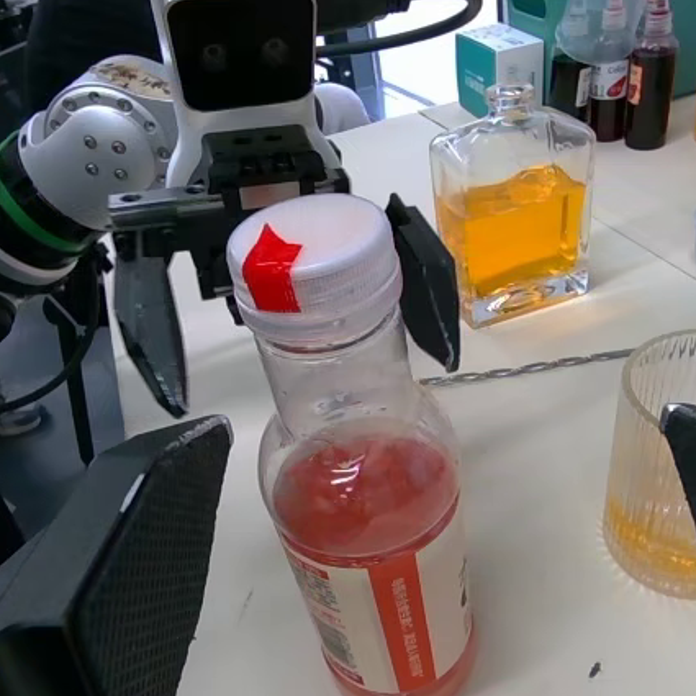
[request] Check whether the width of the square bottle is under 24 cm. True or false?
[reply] True.
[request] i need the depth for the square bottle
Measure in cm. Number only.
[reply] 39.1
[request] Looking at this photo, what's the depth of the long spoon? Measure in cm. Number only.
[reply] 39.1
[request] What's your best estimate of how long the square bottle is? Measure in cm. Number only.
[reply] 14.4
